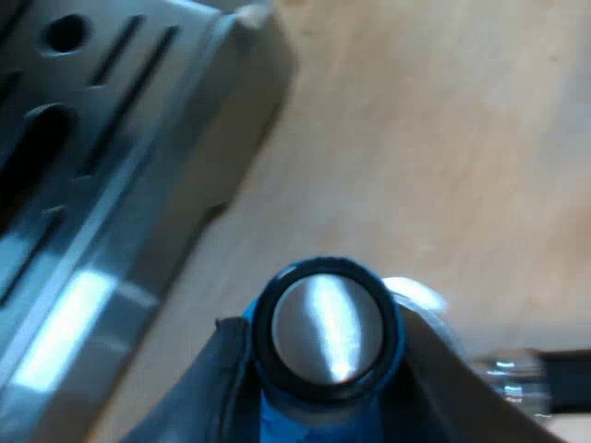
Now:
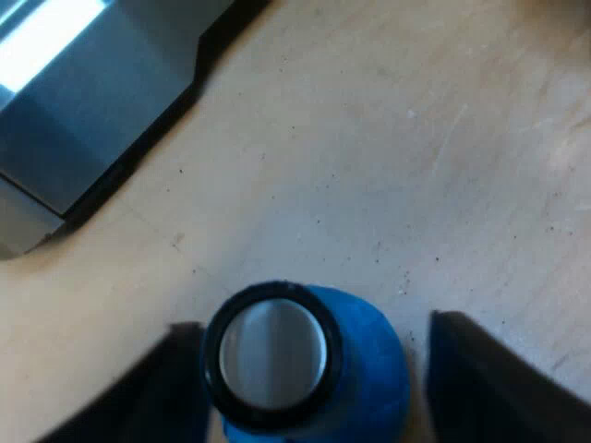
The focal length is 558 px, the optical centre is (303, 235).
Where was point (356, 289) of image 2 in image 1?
out of view
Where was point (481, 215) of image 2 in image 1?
out of view
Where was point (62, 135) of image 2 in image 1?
out of view
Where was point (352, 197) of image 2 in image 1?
out of view
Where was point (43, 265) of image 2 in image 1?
out of view
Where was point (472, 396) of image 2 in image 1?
on the gripper
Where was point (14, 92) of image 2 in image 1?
out of view
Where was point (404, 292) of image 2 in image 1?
out of view
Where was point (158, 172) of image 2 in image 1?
out of view
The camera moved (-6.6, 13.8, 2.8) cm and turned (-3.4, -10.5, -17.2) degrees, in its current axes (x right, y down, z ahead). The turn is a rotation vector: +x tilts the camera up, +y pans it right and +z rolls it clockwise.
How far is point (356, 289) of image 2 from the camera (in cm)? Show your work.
Same point in image 1: out of view, so can't triangulate
Depth ≈ 16.5 cm
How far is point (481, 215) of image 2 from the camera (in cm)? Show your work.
Same point in image 1: out of view, so can't triangulate
Depth ≈ 16.7 cm
